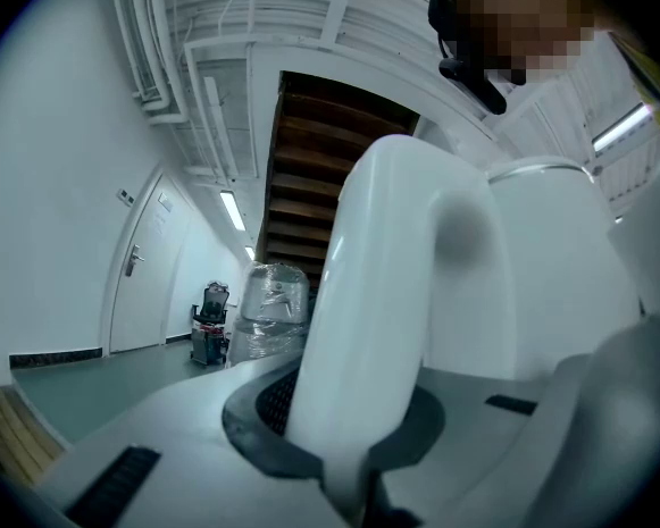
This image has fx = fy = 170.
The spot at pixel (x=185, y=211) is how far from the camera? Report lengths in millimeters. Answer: Approximately 2053 mm.
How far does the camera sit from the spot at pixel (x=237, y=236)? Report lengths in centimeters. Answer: Approximately 401.3 cm.
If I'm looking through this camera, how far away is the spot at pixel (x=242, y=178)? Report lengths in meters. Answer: Approximately 2.053 m.
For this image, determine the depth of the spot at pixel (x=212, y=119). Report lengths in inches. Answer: Approximately 46.7 in.
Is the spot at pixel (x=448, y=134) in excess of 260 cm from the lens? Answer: No.
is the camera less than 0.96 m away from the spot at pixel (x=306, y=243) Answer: No.
